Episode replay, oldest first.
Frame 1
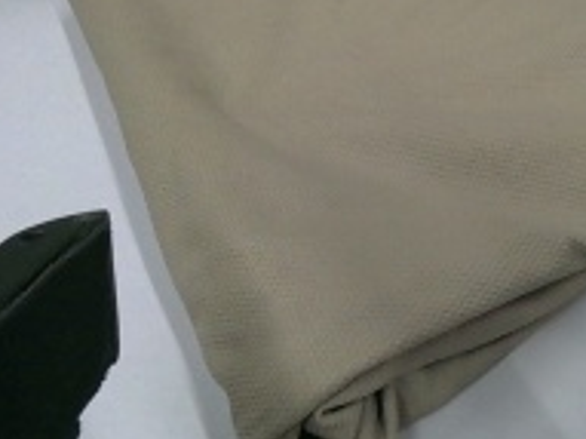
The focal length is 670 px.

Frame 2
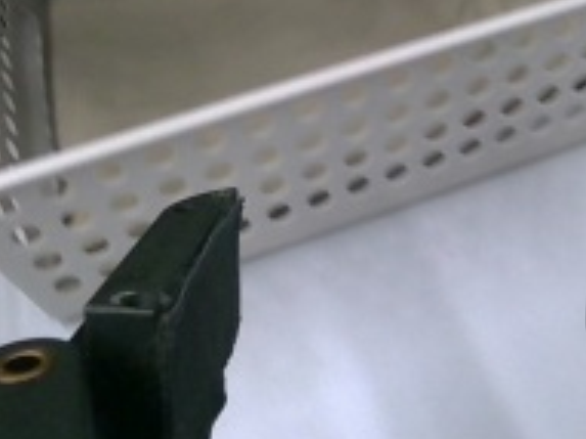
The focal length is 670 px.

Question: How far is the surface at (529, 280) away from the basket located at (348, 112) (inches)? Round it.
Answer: 4 in

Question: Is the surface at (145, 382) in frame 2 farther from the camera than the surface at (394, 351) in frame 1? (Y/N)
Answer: N

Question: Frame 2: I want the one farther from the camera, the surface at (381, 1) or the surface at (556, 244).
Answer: the surface at (381, 1)

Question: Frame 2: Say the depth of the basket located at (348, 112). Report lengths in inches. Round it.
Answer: 8 in

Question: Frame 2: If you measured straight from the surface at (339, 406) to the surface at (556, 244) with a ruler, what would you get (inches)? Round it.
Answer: 4 in

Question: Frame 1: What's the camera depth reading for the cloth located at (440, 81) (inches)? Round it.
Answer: 7 in

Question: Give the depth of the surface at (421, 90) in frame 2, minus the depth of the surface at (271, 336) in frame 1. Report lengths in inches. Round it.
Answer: 3 in

